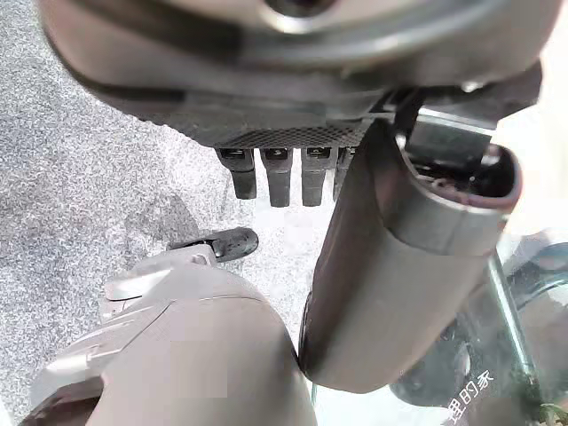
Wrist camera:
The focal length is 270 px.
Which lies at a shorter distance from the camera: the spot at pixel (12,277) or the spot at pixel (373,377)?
The spot at pixel (373,377)

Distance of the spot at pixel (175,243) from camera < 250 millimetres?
No

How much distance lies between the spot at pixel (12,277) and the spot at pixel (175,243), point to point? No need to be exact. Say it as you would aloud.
Two hundred seventy-four millimetres

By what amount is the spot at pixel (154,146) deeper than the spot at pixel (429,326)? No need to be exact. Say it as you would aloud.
Four hundred eighty-one millimetres

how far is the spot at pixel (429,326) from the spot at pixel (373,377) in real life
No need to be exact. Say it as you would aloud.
Twenty-nine millimetres

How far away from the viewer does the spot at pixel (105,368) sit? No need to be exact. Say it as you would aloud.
Eighty millimetres

